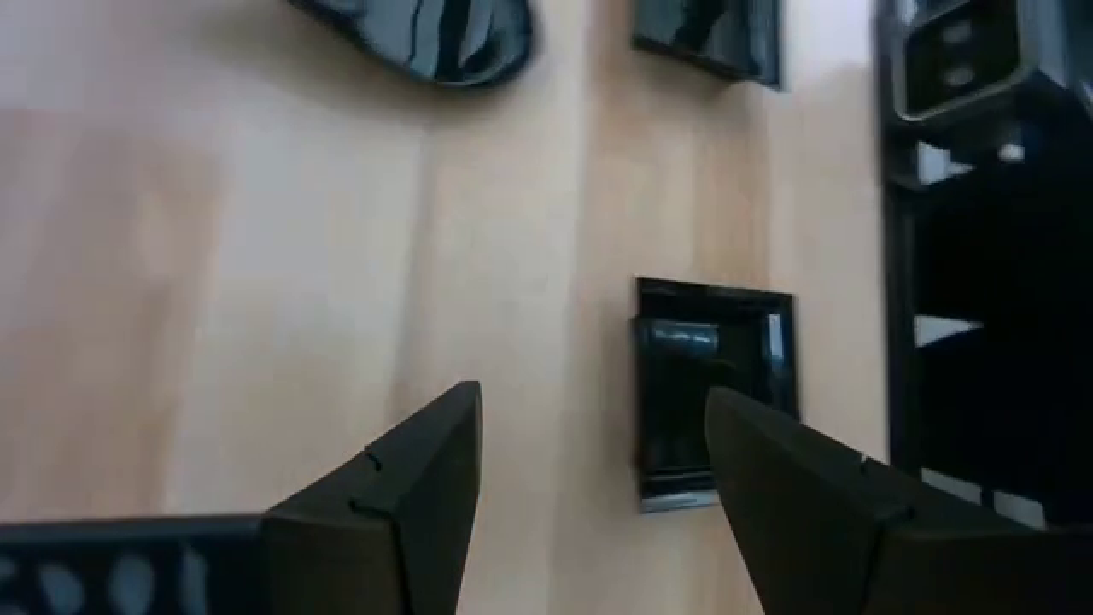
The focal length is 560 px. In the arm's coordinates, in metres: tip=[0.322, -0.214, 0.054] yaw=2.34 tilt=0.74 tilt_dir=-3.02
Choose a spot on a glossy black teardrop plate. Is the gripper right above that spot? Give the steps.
Glossy black teardrop plate: pixel (456, 43)
Where the gripper would land: (510, 415)
Error right in the picture ~ -0.023 m
Error up in the picture ~ 0.097 m
Picture right, in the arm's axes = (cos(yaw), sin(yaw)) = (cos(2.34), sin(2.34)) = (-0.696, 0.718)
Picture up, in the arm's axes = (-sin(yaw), cos(yaw)) = (-0.718, -0.696)
Move = error right * picture right + error up * picture up = -0.023 * (-0.696, 0.718) + 0.097 * (-0.718, -0.696) = (-0.054, -0.084) m
Goal = tip + move = (0.322, -0.214) + (-0.054, -0.084) = (0.268, -0.298) m
Distance to move = sqrt((-0.054)**2 + (-0.084)**2) = 0.100 m
Lined up (within 0.02 m)? 0.100 >= 0.02, so no
